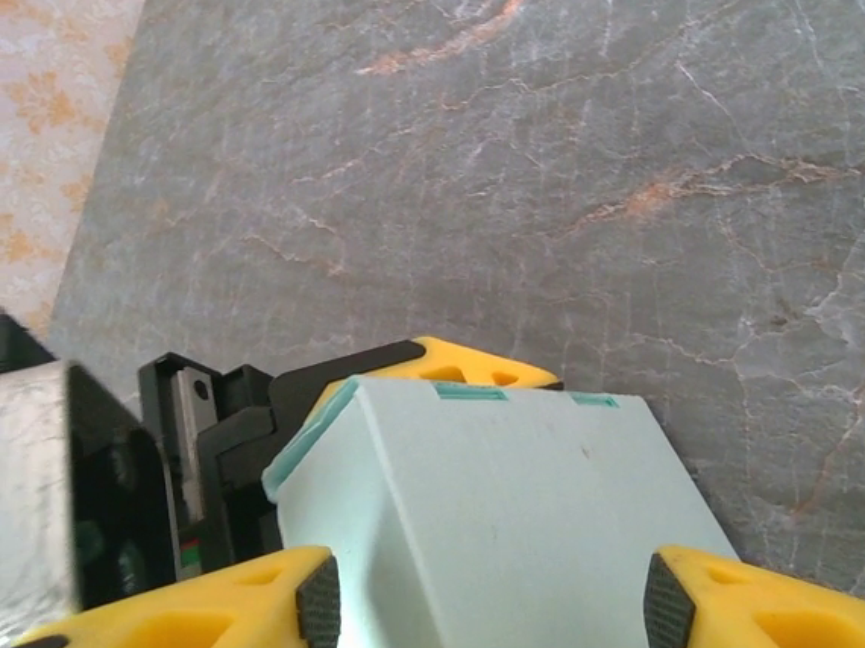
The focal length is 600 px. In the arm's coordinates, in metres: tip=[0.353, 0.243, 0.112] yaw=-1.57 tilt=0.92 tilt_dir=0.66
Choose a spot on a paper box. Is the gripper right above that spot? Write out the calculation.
Paper box: pixel (500, 477)
Going straight down, the gripper lands at: (556, 561)
Gap right in the image ~ -0.012 m
Gap up in the image ~ 0.015 m
Image right, in the arm's axes = (cos(yaw), sin(yaw)) = (cos(-1.57), sin(-1.57)) = (0.001, -1.000)
Image up, in the arm's axes = (-sin(yaw), cos(yaw)) = (1.000, 0.001)
Move = gap right * image right + gap up * image up = -0.012 * (0.001, -1.000) + 0.015 * (1.000, 0.001) = (0.015, 0.012) m
Goal = tip + move = (0.353, 0.243) + (0.015, 0.012) = (0.368, 0.255) m
Distance to move = sqrt(0.015**2 + 0.012**2) = 0.019 m
Lined up (within 0.02 m)? 0.019 < 0.02, so yes
